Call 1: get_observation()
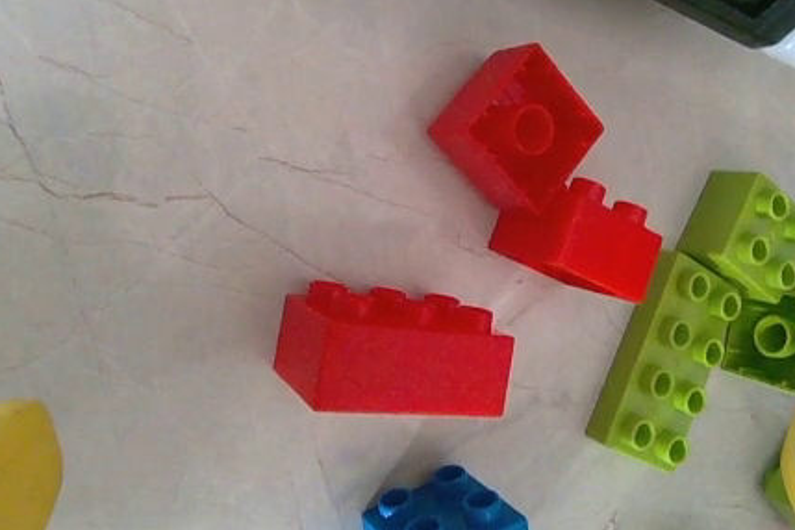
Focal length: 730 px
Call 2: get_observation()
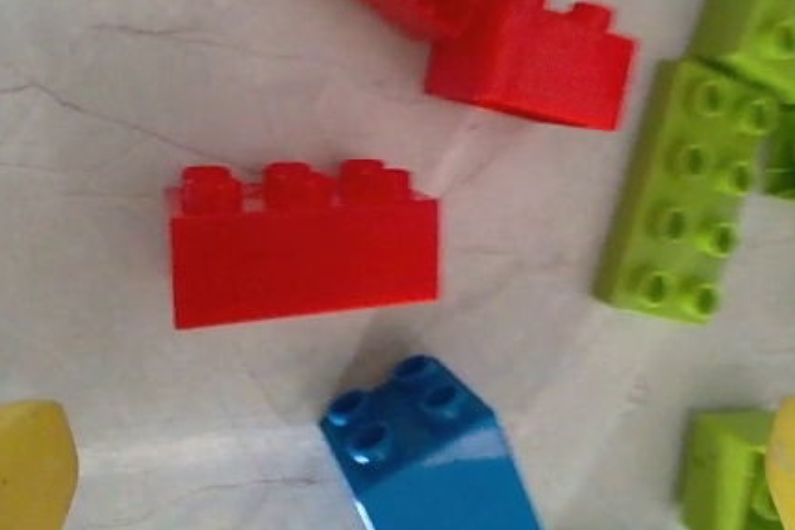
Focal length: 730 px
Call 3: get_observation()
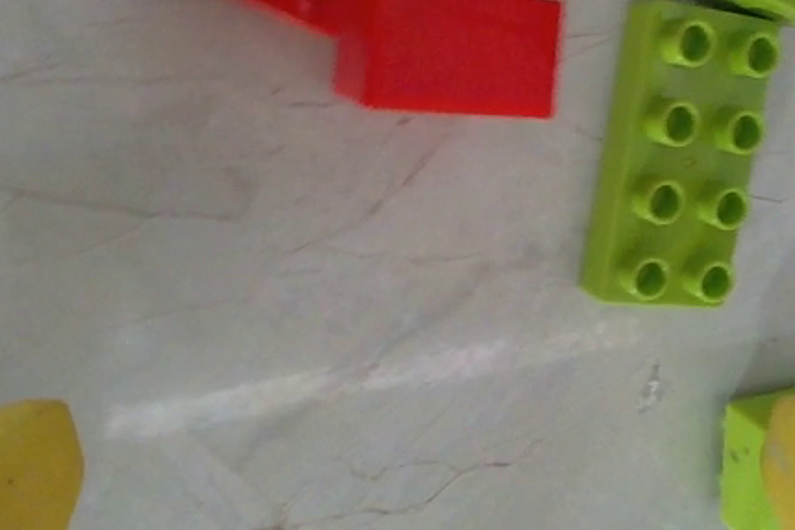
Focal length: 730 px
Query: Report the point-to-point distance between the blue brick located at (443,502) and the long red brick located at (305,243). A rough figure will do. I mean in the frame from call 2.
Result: roughly 2 in
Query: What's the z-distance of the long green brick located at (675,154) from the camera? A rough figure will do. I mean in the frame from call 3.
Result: roughly 6 in
